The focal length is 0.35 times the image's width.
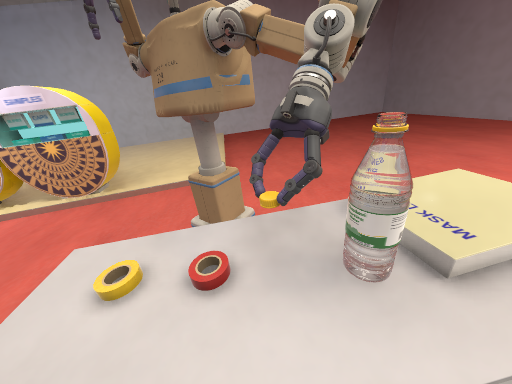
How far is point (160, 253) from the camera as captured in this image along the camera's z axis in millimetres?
371

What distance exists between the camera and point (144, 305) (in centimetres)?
27.6

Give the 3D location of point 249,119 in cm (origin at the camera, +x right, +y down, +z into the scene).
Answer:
(-26.9, -300.6, 812.7)

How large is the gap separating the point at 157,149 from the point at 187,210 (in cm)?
468.2

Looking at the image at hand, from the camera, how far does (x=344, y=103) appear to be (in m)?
8.46

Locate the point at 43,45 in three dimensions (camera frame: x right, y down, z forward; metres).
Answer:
(-6.748, -4.652, 6.225)

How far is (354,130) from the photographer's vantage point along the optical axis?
6013 millimetres

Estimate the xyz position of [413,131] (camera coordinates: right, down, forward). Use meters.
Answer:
(4.082, -1.568, 5.080)

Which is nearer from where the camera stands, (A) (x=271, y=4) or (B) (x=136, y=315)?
(B) (x=136, y=315)

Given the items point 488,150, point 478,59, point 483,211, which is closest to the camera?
point 483,211

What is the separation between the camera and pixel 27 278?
1841mm

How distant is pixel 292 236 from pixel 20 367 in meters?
0.39

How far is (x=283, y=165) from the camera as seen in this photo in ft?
12.70

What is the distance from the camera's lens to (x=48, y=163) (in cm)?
302.3

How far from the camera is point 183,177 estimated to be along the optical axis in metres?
3.61

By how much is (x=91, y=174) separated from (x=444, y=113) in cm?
964.8

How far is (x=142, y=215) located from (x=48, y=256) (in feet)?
3.16

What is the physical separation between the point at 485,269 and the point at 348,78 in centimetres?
979.3

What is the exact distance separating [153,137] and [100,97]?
207.0cm

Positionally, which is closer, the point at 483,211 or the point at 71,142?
the point at 483,211

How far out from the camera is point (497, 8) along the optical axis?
15.831 feet

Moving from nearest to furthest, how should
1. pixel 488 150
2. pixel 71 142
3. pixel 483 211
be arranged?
1. pixel 483 211
2. pixel 71 142
3. pixel 488 150

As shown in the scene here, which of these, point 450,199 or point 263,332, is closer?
point 263,332
